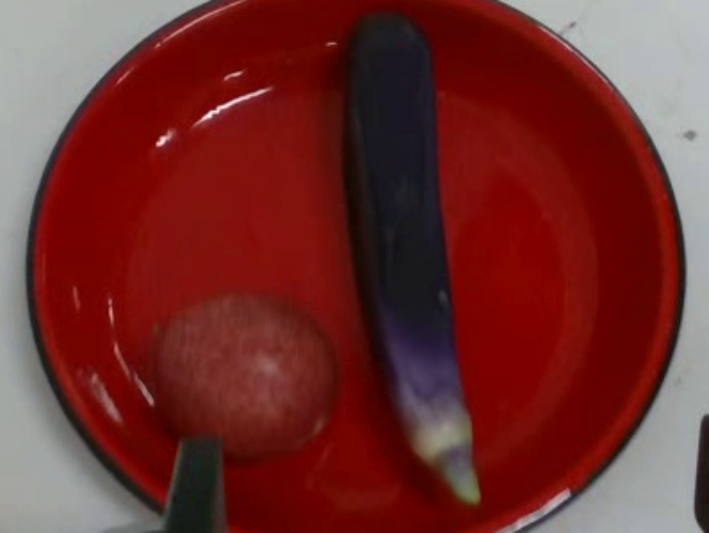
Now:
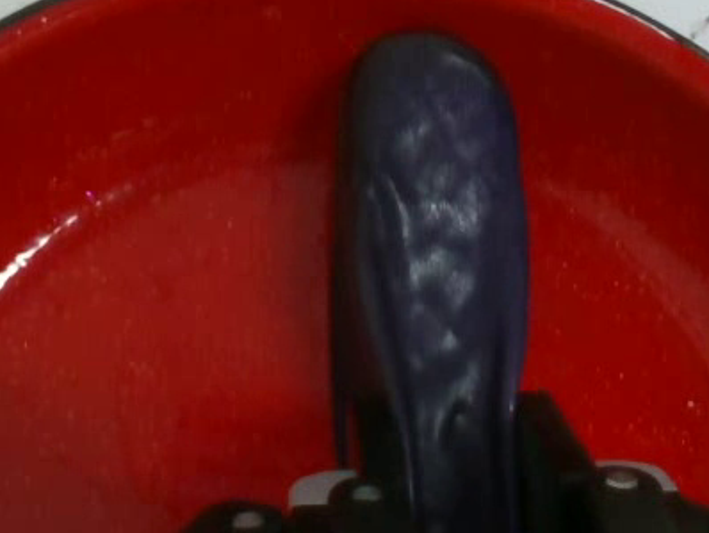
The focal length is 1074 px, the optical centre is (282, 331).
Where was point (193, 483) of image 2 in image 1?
[278, 237]
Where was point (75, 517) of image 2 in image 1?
[218, 249]
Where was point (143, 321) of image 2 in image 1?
[257, 159]
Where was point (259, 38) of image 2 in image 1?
[326, 17]
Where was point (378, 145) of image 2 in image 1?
[379, 58]
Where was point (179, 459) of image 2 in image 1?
[272, 225]
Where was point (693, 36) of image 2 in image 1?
[561, 33]
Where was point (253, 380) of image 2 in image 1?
[313, 190]
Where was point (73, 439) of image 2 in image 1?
[219, 213]
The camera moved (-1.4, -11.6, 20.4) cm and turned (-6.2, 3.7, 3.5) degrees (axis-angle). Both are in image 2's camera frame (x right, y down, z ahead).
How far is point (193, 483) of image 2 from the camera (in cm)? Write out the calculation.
Match in image 1: (278, 237)
Lens distortion: small
With the camera's turn undone = (278, 237) rotated by (6.2, -3.7, -3.5) degrees = (198, 121)
Parallax in y = 121 - 483 = -362 px
Pixels from centre = 121 - 331 = -210 px
Depth = (focal length · move down - pixels from centre · move ahead) / parallax = (1074 · (-11.6) - (-210) · 20.4) / (-362) = (-12458.4 - (-4284)) / (-362) = -8174.4 / (-362) = 22.6 cm
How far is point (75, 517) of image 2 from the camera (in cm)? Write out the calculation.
Match in image 1: (218, 249)
Lens distortion: small
With the camera's turn undone = (218, 249) rotated by (6.2, -3.7, -3.5) degrees = (138, 136)
Parallax in y = 136 - 517 = -381 px
Pixels from centre = 136 - 331 = -195 px
Depth = (focal length · move down - pixels from centre · move ahead) / parallax = (1074 · (-11.6) - (-195) · 20.4) / (-381) = (-12458.4 - (-3978)) / (-381) = -8480.4 / (-381) = 22.3 cm
